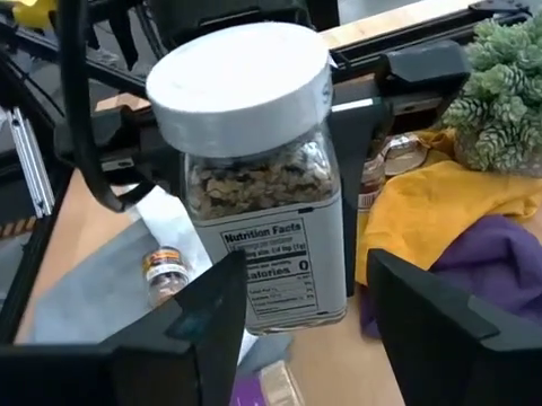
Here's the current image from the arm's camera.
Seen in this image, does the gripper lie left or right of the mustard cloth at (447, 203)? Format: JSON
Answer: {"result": "left"}
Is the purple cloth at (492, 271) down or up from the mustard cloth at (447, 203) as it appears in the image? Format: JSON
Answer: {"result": "down"}
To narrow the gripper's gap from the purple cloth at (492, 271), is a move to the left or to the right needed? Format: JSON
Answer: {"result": "right"}
